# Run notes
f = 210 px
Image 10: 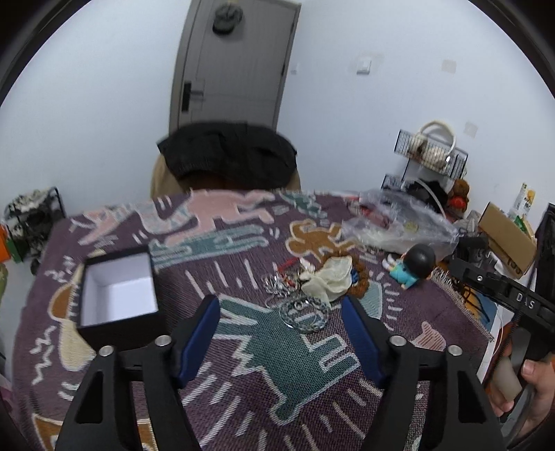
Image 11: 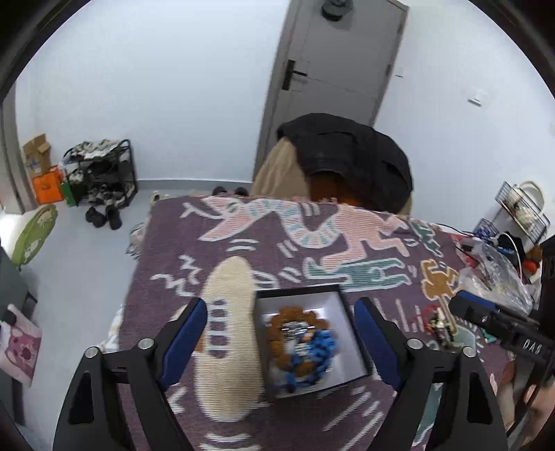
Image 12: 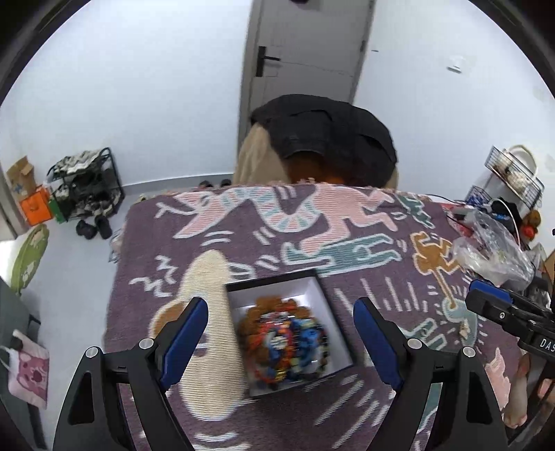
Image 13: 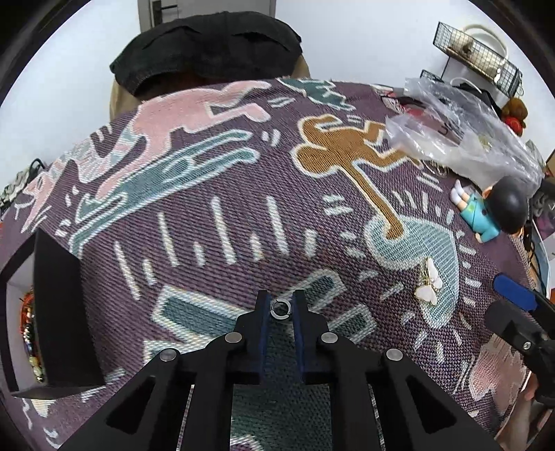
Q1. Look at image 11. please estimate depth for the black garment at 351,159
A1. about 57.7 centimeters

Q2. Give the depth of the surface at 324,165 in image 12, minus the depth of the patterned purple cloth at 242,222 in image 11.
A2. 30.3 centimeters

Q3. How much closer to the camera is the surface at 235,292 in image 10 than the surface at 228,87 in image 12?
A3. 85.1 centimeters

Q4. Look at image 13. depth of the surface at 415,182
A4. about 20.4 centimeters

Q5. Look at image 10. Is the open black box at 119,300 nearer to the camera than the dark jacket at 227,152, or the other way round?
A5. the open black box

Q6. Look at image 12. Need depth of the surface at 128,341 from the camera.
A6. about 18.6 centimeters

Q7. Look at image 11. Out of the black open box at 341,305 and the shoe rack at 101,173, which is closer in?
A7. the black open box

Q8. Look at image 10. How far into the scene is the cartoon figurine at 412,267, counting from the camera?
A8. about 32.0 centimeters

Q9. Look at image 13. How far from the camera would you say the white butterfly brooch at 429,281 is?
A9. about 14.0 centimeters

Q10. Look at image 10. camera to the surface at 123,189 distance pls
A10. about 132.1 centimeters

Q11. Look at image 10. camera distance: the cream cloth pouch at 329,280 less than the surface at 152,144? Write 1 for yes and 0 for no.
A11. 1

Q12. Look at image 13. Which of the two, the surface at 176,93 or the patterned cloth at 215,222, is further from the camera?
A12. the surface at 176,93

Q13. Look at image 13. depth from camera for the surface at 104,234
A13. about 14.8 centimeters

